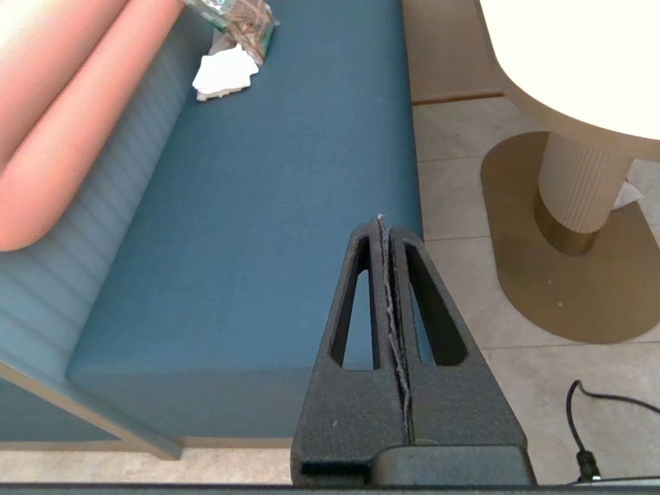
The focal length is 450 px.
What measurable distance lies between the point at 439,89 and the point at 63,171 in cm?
134.9

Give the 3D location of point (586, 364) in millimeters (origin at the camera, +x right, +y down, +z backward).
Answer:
(565, 257, -963)

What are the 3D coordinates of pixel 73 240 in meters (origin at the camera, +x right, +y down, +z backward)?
(-0.384, -0.011, -0.682)

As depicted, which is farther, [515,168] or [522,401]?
[515,168]

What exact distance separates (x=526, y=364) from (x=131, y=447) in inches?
35.10

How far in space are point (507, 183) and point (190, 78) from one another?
914 millimetres

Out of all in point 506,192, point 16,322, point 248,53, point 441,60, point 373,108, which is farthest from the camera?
point 441,60

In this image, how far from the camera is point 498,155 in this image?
1.394 meters

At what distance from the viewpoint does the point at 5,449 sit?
107.7 centimetres

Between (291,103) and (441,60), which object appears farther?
(441,60)

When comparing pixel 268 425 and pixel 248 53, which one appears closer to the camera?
pixel 268 425

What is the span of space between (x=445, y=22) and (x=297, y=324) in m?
1.233

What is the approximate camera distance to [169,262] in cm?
74.0

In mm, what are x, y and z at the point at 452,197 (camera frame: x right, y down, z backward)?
(365, -148, -1326)

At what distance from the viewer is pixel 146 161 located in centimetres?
88.8

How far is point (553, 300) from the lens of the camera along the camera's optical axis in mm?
1066

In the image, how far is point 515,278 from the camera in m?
1.122

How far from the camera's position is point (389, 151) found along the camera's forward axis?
80.9 cm

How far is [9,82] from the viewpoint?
578 millimetres

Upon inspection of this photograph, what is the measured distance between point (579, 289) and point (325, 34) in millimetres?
886

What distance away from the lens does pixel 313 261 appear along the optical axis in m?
0.688

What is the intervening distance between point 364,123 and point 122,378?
23.80 inches

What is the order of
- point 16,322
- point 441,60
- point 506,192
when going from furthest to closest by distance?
point 441,60
point 506,192
point 16,322
